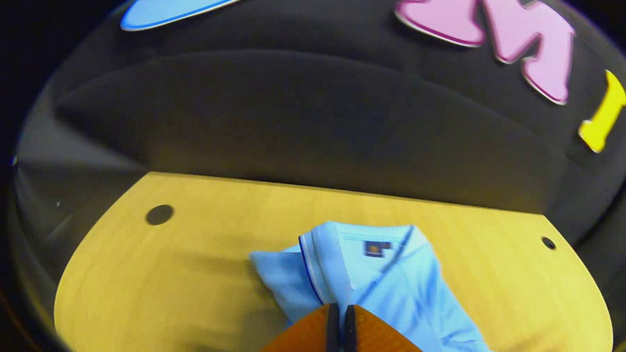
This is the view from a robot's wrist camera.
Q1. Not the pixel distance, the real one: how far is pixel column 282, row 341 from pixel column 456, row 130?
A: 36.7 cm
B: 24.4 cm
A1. A: 36.7 cm

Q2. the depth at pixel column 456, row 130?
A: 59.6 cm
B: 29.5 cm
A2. B: 29.5 cm

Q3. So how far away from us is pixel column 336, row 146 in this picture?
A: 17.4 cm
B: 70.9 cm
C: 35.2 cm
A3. C: 35.2 cm

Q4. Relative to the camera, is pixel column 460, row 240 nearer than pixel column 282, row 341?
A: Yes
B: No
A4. B: No

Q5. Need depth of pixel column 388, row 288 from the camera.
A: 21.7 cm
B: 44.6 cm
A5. A: 21.7 cm

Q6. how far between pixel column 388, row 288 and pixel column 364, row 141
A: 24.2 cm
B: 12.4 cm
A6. A: 24.2 cm

